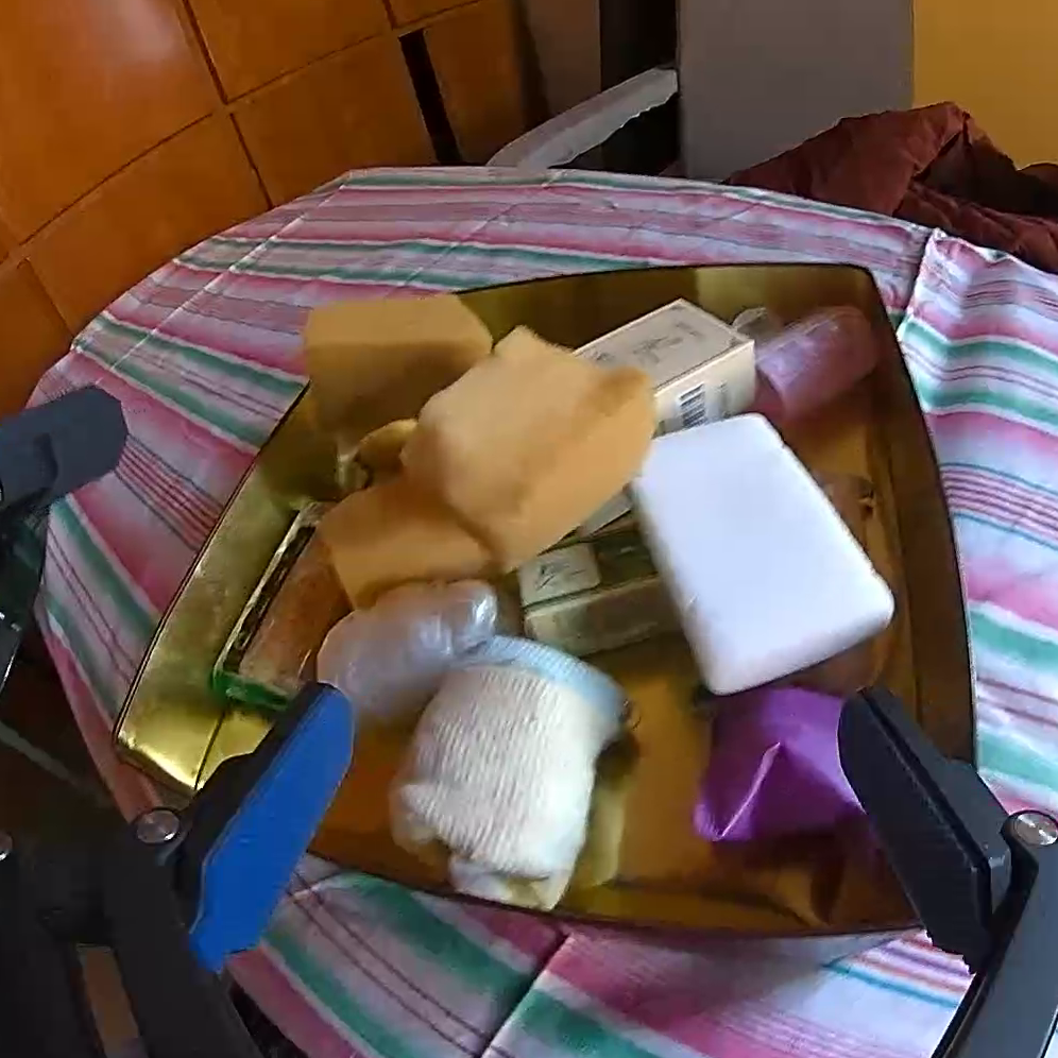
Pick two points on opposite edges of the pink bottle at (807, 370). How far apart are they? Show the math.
Actual size ≈ 3.9 cm
Edges: (785, 327), (827, 406)
Size in pixels = √((827 − 785)² + (406 − 327)²) = 89 px
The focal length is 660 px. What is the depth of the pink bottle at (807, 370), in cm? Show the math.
Distance from the camera = focal length × actual size ÷ size in pixels = 660 × 3.9 ÷ 89 = 28.9 cm
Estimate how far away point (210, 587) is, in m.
0.238
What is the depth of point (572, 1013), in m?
0.148
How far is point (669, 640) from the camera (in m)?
0.226
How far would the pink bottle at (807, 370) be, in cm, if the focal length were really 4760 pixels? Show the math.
Distance from the camera = focal length × actual size ÷ size in pixels = 4760 × 3.9 ÷ 89 = 208.6 cm
